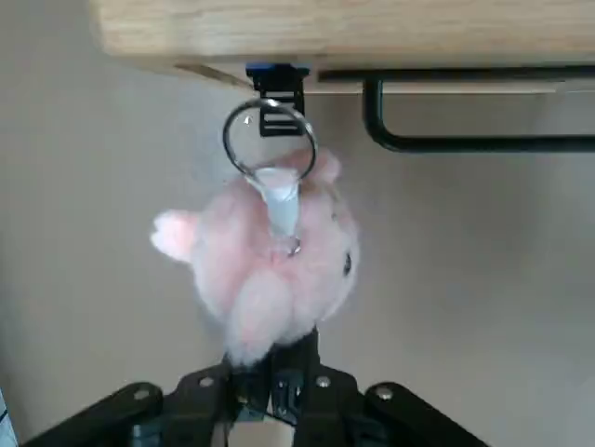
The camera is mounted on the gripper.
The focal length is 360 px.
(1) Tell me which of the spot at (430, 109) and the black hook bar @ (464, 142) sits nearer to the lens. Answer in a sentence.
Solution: Between the black hook bar @ (464, 142) and the spot at (430, 109), the nearer to the camera turns out to be the black hook bar @ (464, 142).
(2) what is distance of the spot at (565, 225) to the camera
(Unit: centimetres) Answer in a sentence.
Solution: Looking through the camera, the spot at (565, 225) is about 43.7 cm away.
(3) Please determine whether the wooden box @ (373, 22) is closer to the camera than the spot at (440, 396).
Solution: yep
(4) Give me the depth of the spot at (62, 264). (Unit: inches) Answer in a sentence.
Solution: From where the picture was taken, the spot at (62, 264) is about 17.4 in away.
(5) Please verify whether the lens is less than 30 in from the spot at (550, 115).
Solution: yep
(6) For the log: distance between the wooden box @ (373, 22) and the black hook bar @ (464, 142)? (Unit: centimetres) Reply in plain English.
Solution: Straight-line distance, the wooden box @ (373, 22) to the black hook bar @ (464, 142): 9.6 cm.
